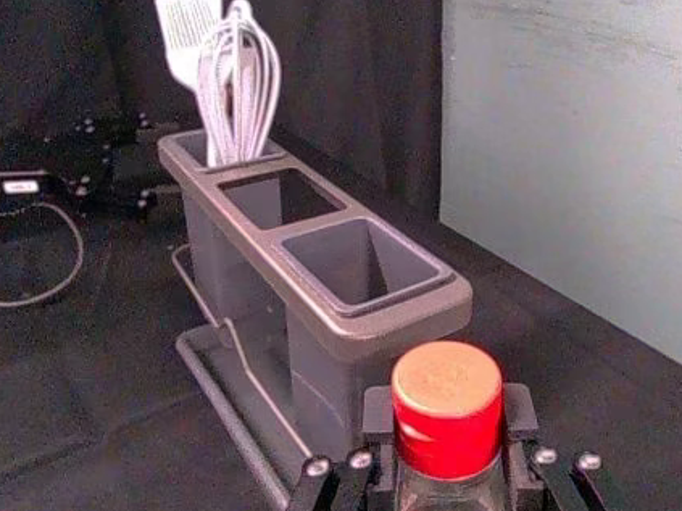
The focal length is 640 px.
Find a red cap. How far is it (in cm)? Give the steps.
Position in the image: (445, 384)
Edges: (447, 342), (447, 477)
Apparent size = 477 - 342 = 135 px
True size ≈ 3.0 cm
Distance from the camera = focal length * true size / apparent size = 640 * 3.0 / 135 = 14.2 cm
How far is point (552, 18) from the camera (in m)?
0.83
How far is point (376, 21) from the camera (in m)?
0.99
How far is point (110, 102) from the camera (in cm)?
89.4
